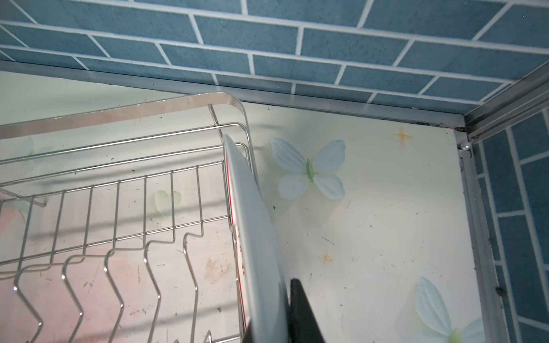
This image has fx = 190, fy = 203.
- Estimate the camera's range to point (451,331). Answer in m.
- 0.217 metres
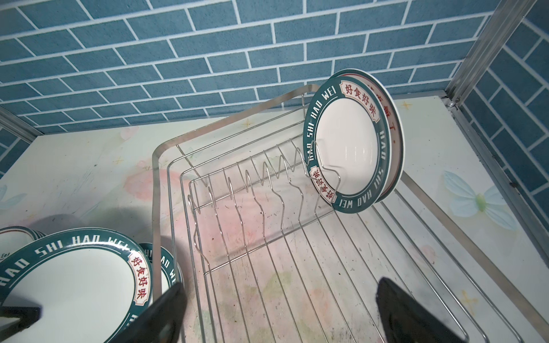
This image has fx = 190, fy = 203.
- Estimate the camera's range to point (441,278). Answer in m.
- 0.273 metres
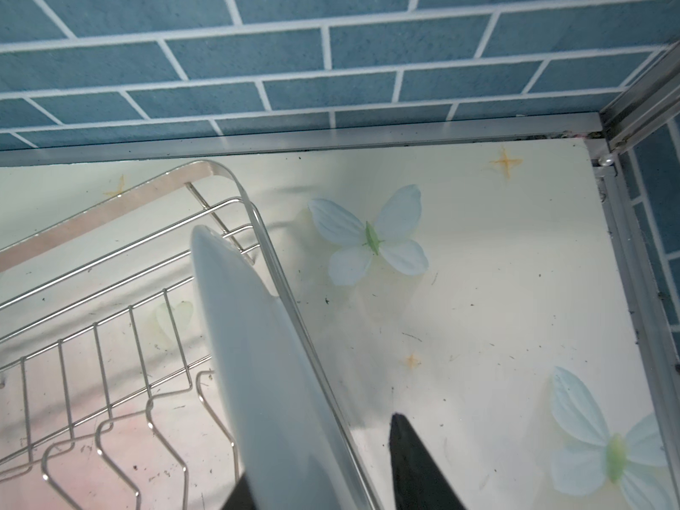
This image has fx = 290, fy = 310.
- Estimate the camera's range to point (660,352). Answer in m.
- 0.274 metres
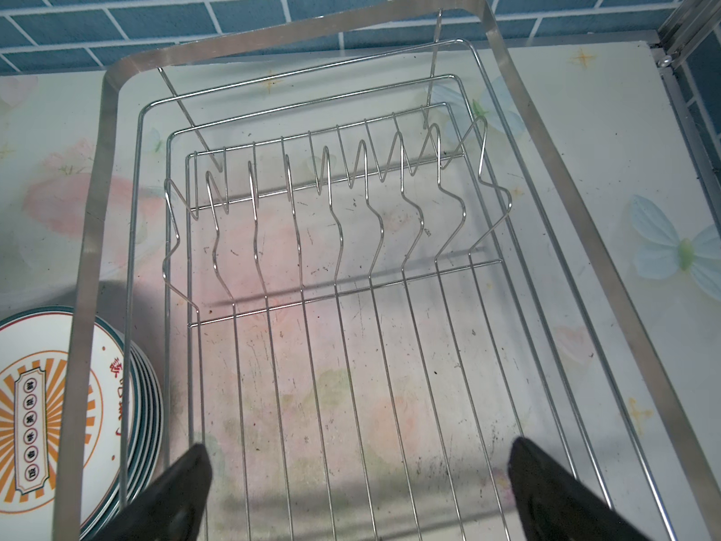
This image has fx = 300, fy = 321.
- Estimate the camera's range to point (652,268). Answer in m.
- 0.291 metres
